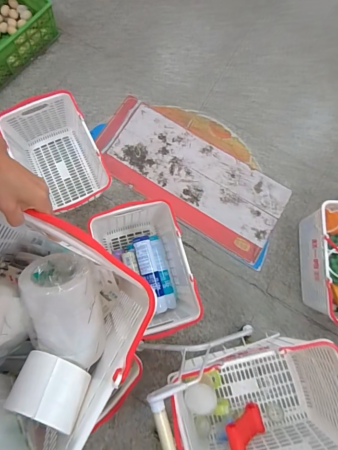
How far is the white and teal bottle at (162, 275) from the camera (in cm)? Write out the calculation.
Edge pixels: (154, 234), (173, 309)
Actual size ≈ 30.0 cm
Apparent size = sqrt((173 - 154)^2 + (309 - 234)^2) = 77 px
Focal length ≈ 310 px
Distance from the camera = focal length * actual size / apparent size = 310 * 30.0 / 77 = 120.8 cm
